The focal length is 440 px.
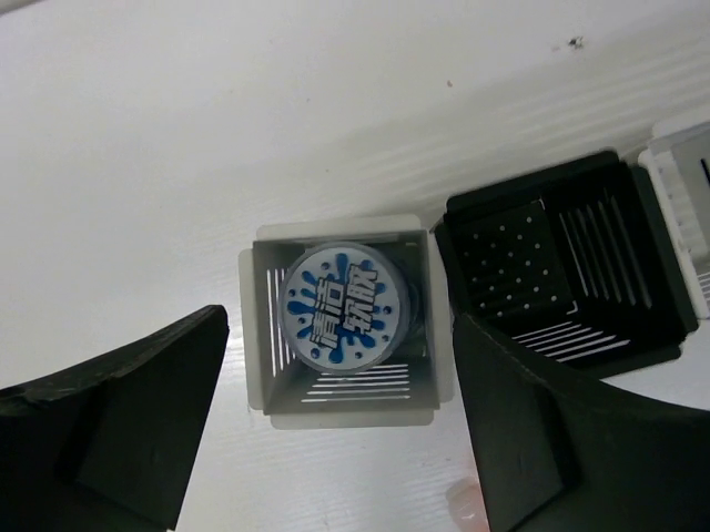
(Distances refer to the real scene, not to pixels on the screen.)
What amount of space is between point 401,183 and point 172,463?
0.711ft

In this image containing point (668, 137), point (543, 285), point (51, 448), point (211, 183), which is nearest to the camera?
point (51, 448)

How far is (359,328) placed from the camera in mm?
205

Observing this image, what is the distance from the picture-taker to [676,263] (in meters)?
0.165

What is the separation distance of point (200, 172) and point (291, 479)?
0.719 feet

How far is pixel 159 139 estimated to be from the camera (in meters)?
0.303

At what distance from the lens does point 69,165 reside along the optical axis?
12.24 inches

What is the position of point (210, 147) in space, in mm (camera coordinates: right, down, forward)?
(-100, -84, 298)

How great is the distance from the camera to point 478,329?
124 millimetres

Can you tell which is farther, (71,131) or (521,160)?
(71,131)

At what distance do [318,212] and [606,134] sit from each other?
187 millimetres

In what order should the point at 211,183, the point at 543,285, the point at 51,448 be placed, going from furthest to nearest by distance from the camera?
the point at 211,183 → the point at 543,285 → the point at 51,448

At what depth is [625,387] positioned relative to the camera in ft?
0.882

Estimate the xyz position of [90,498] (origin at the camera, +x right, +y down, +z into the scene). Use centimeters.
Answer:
(-4.7, 4.1, 7.7)

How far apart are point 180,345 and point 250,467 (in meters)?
0.218

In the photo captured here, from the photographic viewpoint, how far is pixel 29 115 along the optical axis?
31.4 cm

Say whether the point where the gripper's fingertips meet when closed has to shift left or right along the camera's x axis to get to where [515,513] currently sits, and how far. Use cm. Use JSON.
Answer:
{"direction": "right", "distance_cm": 4.2}

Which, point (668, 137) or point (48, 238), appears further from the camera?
point (48, 238)

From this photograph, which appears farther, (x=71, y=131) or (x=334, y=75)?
(x=71, y=131)

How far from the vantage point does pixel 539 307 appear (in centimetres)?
27.0

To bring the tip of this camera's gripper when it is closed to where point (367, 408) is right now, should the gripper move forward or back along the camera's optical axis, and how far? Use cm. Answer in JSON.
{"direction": "forward", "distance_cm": 3.3}

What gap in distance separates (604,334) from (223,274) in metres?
0.230

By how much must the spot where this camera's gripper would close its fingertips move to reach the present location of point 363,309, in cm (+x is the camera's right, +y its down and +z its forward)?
(1.0, 0.2, 5.5)

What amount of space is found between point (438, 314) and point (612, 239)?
0.301 feet

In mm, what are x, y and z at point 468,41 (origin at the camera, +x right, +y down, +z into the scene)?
(73, -147, 278)

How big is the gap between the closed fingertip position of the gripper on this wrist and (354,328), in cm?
5.7

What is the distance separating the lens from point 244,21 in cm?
29.4
